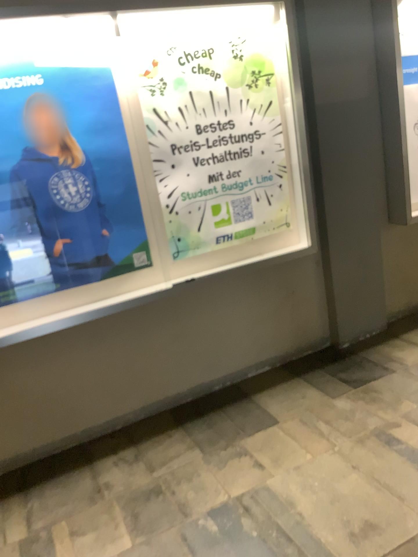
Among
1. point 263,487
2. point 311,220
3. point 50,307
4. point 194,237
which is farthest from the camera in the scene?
point 311,220

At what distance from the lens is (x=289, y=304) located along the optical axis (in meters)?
3.13

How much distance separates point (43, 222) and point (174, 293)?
829 mm

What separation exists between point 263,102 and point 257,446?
6.26 ft

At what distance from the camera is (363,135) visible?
3078mm

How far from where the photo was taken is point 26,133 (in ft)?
7.38

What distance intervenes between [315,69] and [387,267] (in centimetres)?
145

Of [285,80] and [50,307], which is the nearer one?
[50,307]

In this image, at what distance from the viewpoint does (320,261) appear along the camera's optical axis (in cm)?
316

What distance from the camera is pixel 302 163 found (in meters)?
2.89

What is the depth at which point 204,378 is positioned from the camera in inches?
116

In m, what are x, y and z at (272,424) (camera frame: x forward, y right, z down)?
(2.53, 0.35, 0.82)

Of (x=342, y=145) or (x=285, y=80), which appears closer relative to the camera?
(x=285, y=80)

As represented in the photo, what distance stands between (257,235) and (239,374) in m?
0.91

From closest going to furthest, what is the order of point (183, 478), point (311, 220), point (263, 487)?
point (263, 487), point (183, 478), point (311, 220)

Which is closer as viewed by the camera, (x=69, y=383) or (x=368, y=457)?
(x=368, y=457)

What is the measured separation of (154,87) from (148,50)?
7.0 inches

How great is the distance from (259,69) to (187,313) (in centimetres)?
147

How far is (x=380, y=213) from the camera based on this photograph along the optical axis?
130 inches

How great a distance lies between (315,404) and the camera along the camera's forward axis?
2.63 m

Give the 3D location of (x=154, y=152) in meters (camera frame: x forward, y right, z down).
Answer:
(2.54, -0.29, -0.65)

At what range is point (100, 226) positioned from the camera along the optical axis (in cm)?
247

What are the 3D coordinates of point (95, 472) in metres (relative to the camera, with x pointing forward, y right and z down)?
(2.39, -0.57, 1.02)
